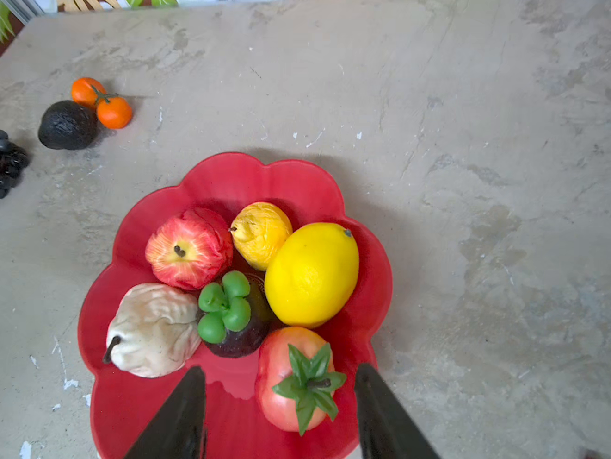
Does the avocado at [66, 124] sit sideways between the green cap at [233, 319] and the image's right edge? no
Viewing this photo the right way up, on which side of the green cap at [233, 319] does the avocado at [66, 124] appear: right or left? left
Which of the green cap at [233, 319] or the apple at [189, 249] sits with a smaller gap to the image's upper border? the apple
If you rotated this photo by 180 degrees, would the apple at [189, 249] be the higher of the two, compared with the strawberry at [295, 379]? no
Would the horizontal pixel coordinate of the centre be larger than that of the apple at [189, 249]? yes
